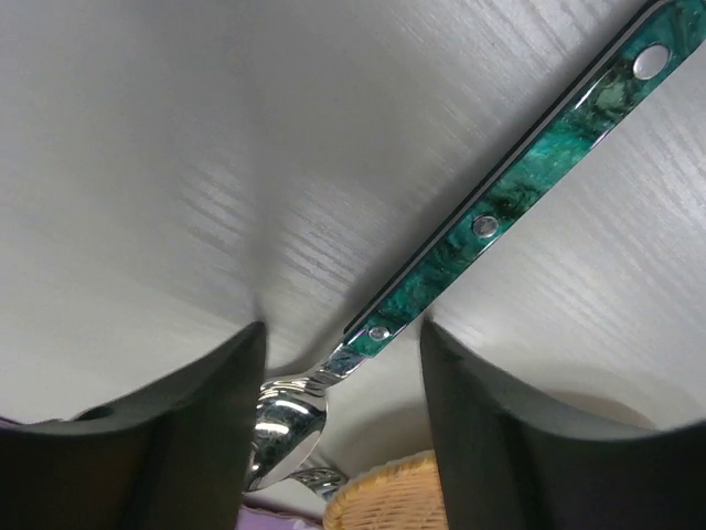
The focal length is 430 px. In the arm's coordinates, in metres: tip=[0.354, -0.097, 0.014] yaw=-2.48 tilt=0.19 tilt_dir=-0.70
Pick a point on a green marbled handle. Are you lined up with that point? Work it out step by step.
Green marbled handle: at (609, 91)
Going straight down, the gripper lands at: (342, 327)
Offset right in the picture ≈ 0.054 m
Offset up in the picture ≈ 0.084 m
Picture right, in the arm's axes = (cos(yaw), sin(yaw)) = (cos(-2.48), sin(-2.48)) = (-0.789, -0.614)
Picture up, in the arm's axes = (-sin(yaw), cos(yaw)) = (0.614, -0.789)
Move = offset right × picture right + offset up × picture up = 0.054 × (-0.789, -0.614) + 0.084 × (0.614, -0.789) = (0.009, -0.099) m
Target = tip + move = (0.354, -0.097) + (0.009, -0.099) = (0.363, -0.196) m
Distance to move = √(0.009² + (-0.099)²) = 0.099 m
Lined up (within 0.02 m)? 0.099 ≥ 0.02, so no
